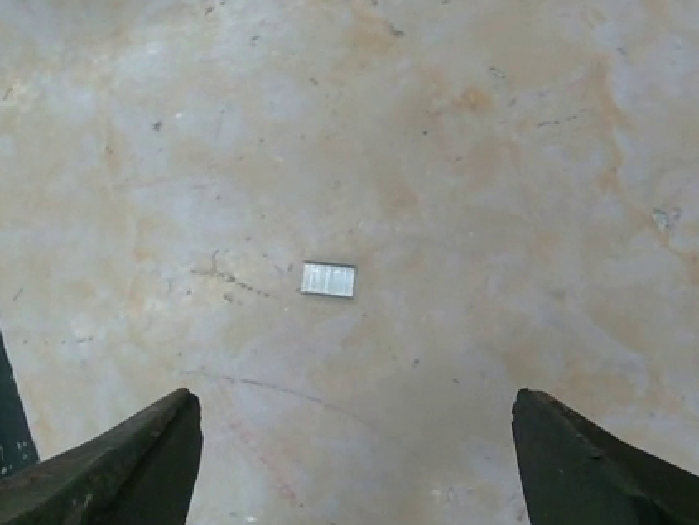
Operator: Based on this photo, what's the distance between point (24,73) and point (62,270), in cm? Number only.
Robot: 8
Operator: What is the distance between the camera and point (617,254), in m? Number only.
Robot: 0.25
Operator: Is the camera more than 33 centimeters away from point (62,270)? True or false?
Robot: False
